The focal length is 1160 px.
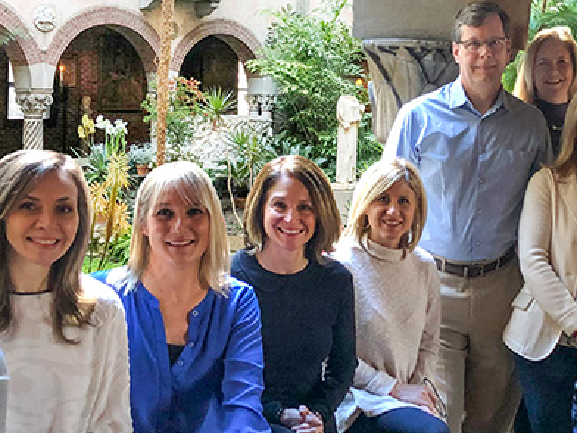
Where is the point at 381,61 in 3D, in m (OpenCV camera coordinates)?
(0.34, -0.57, 4.28)

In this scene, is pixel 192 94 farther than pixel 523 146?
Yes

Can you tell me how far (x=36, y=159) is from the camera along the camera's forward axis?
2128 mm

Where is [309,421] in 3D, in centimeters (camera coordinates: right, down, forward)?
(5, 44, 251)

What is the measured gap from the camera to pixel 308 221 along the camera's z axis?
258cm

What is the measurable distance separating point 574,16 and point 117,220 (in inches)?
141

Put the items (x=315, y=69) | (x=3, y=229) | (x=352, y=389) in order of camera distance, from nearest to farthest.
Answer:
(x=3, y=229) → (x=352, y=389) → (x=315, y=69)

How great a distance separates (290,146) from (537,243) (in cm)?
974

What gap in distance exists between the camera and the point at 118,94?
18365 millimetres

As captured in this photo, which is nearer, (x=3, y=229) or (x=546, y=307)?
(x=3, y=229)

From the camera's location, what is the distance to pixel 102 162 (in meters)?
11.1

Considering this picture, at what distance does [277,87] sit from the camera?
13335mm

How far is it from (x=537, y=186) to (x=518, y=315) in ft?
1.13

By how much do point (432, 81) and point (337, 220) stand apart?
170cm

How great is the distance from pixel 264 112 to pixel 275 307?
1146cm

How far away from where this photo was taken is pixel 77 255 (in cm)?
215

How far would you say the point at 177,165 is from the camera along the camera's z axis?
2406mm

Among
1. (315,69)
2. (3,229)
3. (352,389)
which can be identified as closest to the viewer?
(3,229)

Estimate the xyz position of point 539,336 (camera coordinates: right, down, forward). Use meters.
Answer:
(0.64, 0.31, 2.93)

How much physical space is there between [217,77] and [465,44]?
1585 centimetres

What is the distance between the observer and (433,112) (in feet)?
10.4

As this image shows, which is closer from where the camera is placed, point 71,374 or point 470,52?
point 71,374

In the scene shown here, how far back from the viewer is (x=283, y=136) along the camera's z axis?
12.6 metres
